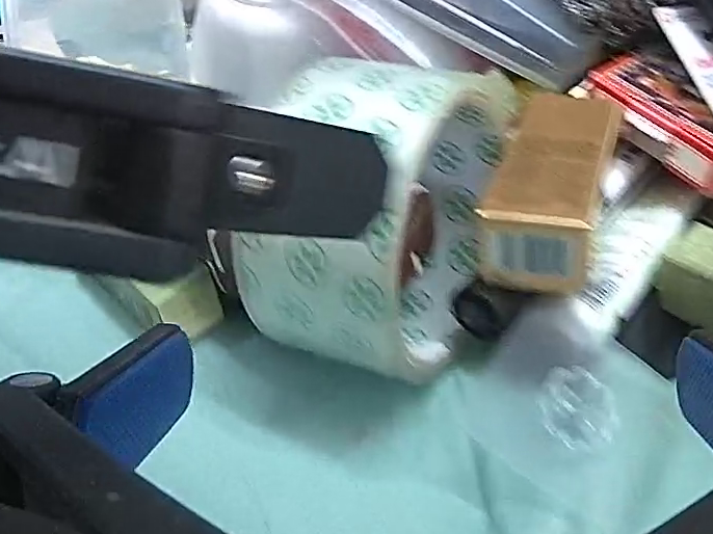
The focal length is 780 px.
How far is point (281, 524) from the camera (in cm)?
18.3
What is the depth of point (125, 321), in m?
0.248
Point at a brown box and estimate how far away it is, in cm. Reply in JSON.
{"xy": [538, 212], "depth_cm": 20.9}
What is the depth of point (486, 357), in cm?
23.3
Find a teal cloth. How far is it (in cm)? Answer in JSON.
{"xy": [290, 447], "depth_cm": 20.5}
